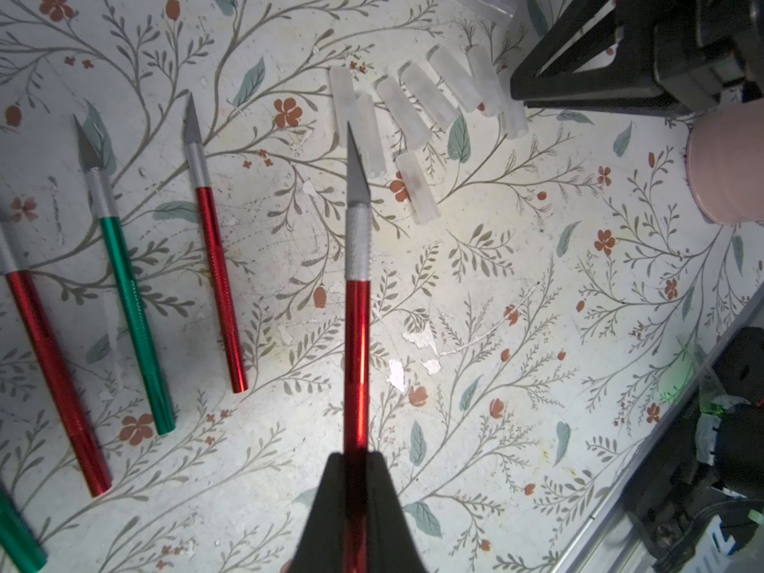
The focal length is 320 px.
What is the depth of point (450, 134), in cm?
20.2
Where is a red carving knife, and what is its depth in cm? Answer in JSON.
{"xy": [14, 269], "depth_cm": 13.0}
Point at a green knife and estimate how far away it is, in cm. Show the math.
Position in the image: (97, 177)
Opposite edges: (81, 127), (167, 432)
Apparent size = √((167 - 81)² + (432 - 127)²) = 317 px
True size ≈ 13.5 cm
Depth = focal length × true size / apparent size = 320 × 13.5 / 317 = 13.6 cm
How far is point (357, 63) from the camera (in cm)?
18.4
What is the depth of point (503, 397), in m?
0.21
